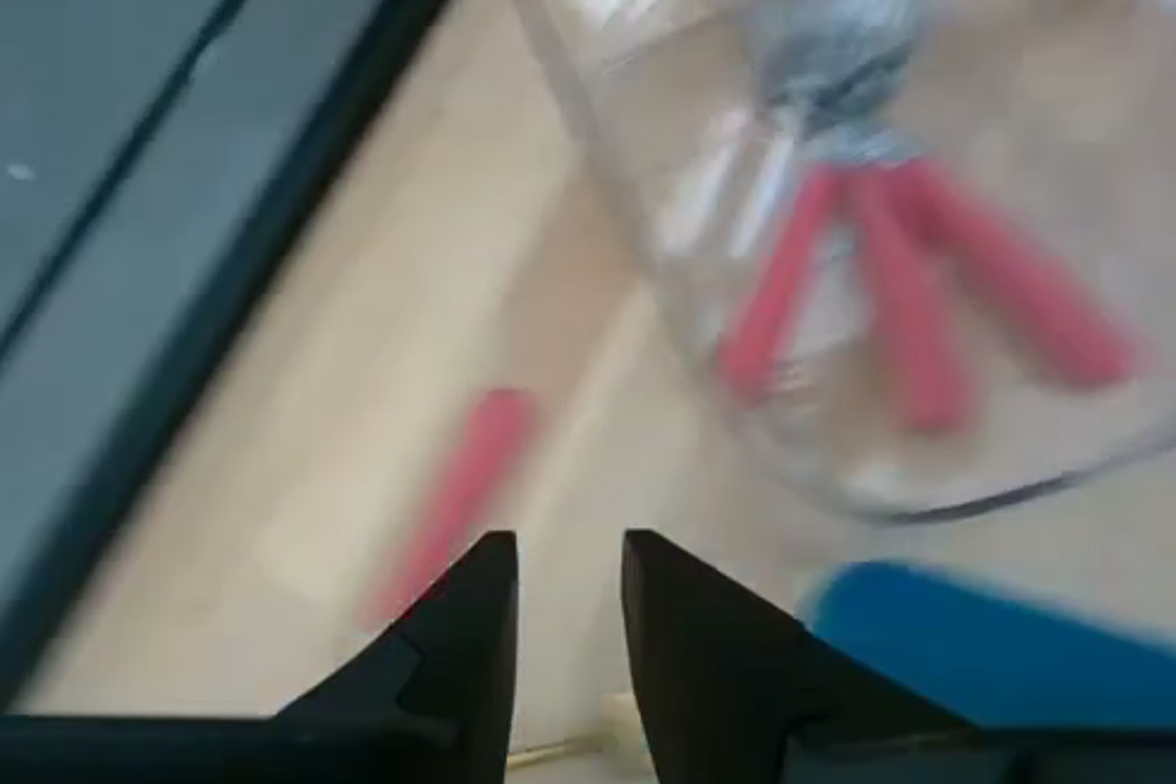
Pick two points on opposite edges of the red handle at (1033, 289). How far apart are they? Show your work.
Real size: about 9.6 cm
Edges: (911, 161), (1117, 378)
Size in the image = sqrt((1117 - 911)^2 + (378 - 161)^2) = 299 px
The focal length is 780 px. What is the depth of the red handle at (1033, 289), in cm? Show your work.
Distance = focal length * real size / size in the image = 780 * 9.6 / 299 = 25.0 cm
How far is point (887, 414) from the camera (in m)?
0.253
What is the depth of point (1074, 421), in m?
0.239
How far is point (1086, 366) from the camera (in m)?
0.238
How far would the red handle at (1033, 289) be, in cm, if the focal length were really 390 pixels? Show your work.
Distance = focal length * real size / size in the image = 390 * 9.6 / 299 = 12.5 cm
